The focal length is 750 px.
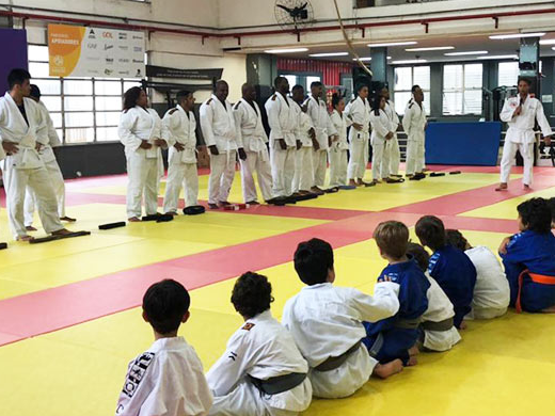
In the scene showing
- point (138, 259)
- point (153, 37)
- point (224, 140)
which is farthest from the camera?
point (153, 37)

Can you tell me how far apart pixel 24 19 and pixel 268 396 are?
557 inches

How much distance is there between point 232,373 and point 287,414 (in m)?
0.32

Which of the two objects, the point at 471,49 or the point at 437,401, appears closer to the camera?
the point at 437,401

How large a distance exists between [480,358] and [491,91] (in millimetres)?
19426

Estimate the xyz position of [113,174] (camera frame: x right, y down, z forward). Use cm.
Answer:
(-387, -80, 1808)

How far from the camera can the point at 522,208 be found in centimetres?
506

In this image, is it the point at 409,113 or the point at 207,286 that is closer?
the point at 207,286

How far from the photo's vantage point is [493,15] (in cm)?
1659

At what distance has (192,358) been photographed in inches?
123

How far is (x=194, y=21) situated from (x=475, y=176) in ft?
29.4

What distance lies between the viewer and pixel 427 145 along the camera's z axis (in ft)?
61.3

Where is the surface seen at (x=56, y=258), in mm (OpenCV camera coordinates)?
(-2217, 507, 7703)

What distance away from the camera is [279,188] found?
1204 centimetres

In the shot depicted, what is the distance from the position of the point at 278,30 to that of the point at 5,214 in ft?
34.3

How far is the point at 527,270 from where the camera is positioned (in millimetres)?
5151

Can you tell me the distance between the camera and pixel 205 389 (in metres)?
3.16

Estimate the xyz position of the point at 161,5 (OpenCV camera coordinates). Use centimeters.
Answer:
(-291, -509, 1901)

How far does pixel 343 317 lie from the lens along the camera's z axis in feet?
12.2

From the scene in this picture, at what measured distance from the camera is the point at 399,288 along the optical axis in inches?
160

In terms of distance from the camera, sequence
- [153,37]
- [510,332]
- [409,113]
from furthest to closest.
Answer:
[153,37], [409,113], [510,332]

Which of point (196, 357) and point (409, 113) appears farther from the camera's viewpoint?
point (409, 113)

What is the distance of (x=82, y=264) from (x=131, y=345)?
2831mm
